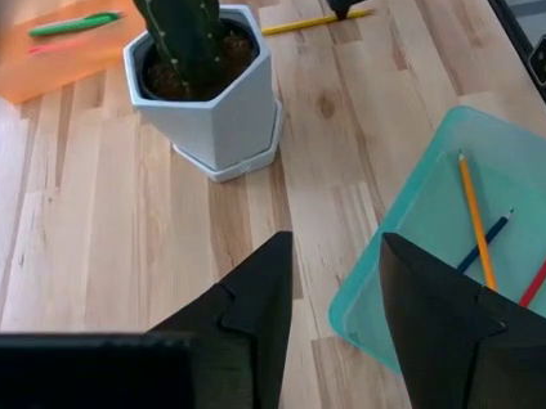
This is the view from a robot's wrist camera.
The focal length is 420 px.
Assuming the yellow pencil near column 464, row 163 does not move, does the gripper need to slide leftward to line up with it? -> no
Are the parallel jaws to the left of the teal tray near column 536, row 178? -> yes
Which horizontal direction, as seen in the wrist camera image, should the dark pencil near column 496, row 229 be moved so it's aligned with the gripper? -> left
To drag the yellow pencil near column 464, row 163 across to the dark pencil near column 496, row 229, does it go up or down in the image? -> down
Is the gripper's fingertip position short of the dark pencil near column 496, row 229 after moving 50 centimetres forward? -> no
